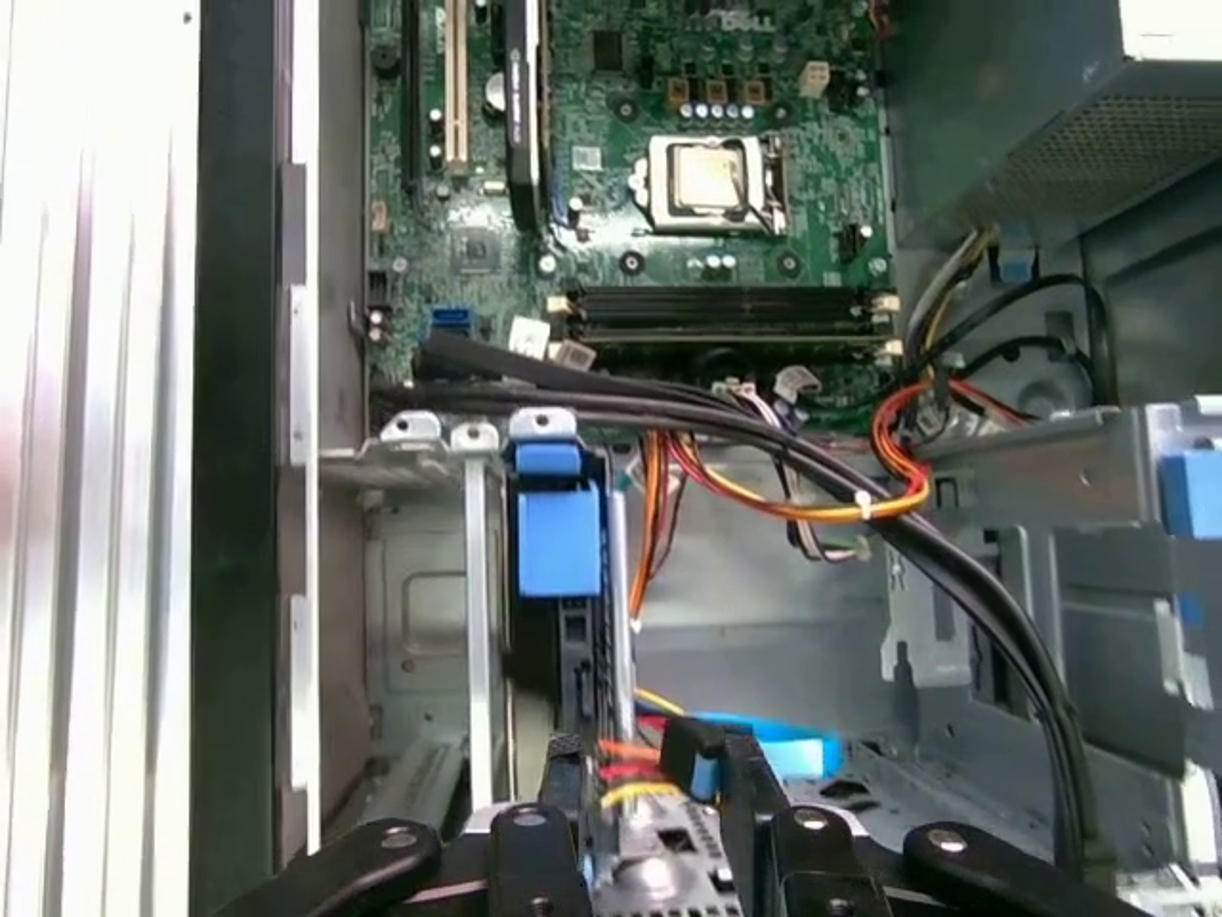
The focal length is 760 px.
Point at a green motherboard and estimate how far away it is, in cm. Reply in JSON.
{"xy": [778, 71], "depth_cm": 36.4}
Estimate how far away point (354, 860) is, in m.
0.096
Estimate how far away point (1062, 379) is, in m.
0.372
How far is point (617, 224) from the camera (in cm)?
35.0
